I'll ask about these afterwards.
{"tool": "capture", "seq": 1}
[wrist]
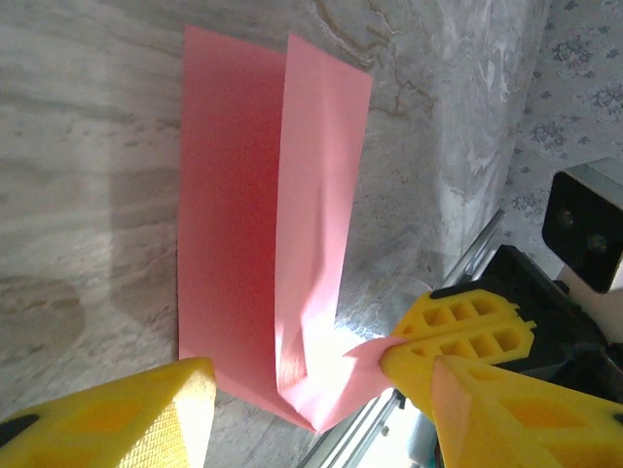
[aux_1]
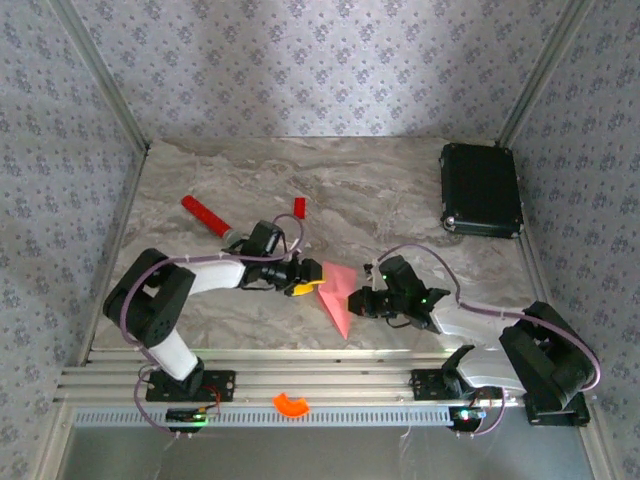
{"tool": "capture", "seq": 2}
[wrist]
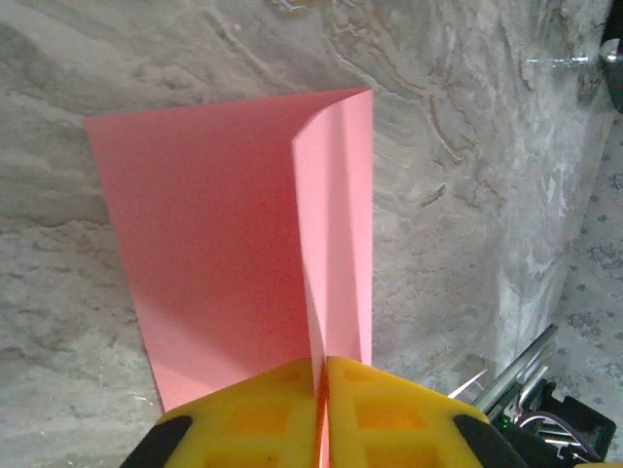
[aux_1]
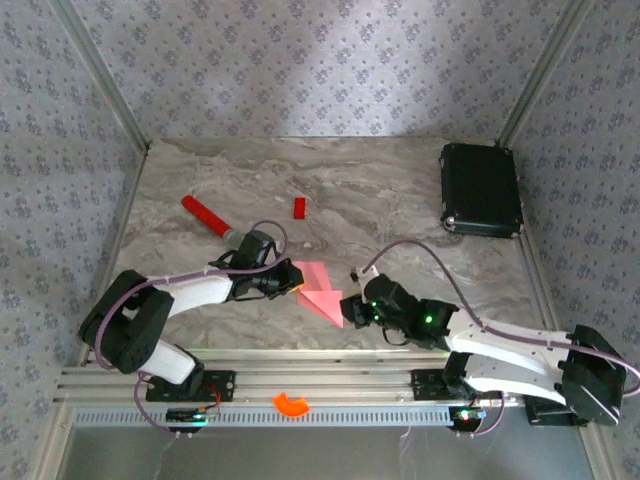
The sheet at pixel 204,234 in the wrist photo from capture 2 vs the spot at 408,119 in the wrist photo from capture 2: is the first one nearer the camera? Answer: Yes
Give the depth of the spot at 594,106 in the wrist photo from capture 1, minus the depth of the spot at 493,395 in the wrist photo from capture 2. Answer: 12.1 centimetres
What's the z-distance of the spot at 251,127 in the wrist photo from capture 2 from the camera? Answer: About 10.2 centimetres
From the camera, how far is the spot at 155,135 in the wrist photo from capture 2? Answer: About 8.7 centimetres
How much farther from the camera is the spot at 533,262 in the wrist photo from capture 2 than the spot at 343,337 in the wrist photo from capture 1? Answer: 16.7 centimetres
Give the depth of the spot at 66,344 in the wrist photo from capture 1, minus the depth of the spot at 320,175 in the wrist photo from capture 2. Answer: -3.5 centimetres
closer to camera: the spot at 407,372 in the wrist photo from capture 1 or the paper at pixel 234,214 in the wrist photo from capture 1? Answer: The paper at pixel 234,214 in the wrist photo from capture 1
